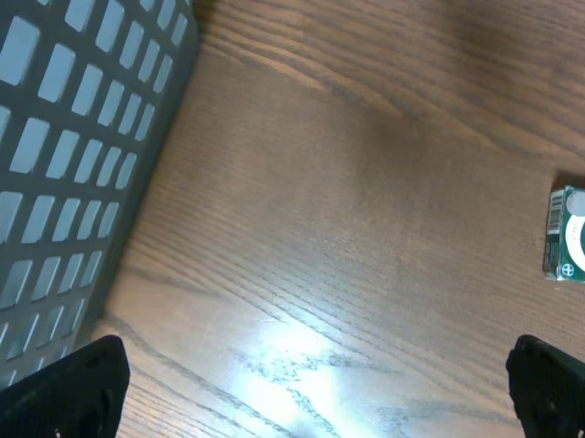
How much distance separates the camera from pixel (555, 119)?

277 mm

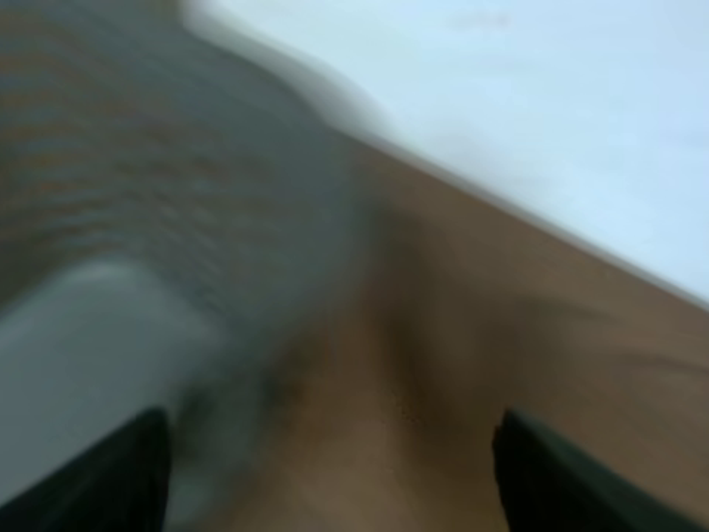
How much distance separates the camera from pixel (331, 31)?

486 mm

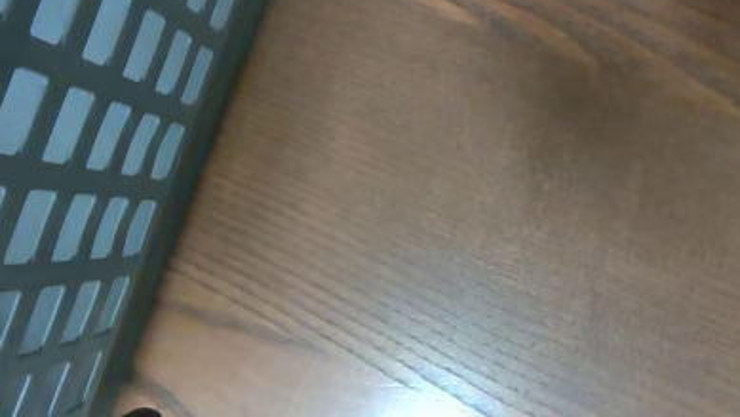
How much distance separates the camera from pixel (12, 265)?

219 mm

